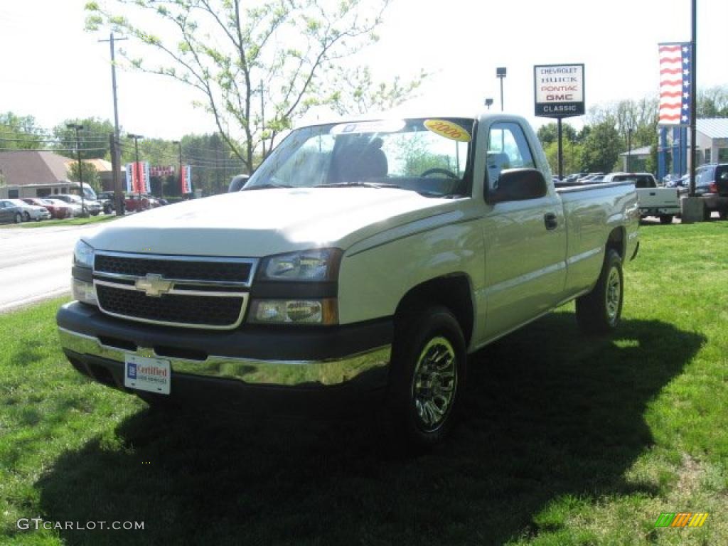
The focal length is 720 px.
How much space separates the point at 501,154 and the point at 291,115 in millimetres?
6729

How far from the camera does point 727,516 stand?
3.16m

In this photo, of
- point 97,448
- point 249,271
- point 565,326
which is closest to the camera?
point 249,271

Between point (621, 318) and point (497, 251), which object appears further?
point (621, 318)

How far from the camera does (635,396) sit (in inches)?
192

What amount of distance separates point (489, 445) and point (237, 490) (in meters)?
1.42

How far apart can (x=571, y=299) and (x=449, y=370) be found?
230 centimetres

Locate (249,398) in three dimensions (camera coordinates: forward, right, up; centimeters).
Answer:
(331, -53, -58)

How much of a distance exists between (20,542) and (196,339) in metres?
1.13

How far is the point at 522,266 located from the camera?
4.88m

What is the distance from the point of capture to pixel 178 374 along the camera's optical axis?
3.46 metres

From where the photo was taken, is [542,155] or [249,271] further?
[542,155]

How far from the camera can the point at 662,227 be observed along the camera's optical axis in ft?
61.6

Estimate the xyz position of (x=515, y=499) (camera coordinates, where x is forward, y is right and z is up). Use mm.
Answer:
(3383, 710, -1059)

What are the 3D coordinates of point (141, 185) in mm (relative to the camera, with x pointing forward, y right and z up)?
(60781, -18735, 7321)

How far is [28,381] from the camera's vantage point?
5.55 meters

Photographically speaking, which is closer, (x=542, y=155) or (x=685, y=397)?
(x=685, y=397)

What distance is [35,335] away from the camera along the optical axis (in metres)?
7.20

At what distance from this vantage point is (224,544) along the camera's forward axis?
9.96 feet

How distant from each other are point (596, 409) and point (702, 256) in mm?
8355

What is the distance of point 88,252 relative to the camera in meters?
4.00

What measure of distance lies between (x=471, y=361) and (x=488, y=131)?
202 centimetres

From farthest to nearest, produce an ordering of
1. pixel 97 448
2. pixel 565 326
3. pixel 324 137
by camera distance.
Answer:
pixel 565 326 → pixel 324 137 → pixel 97 448
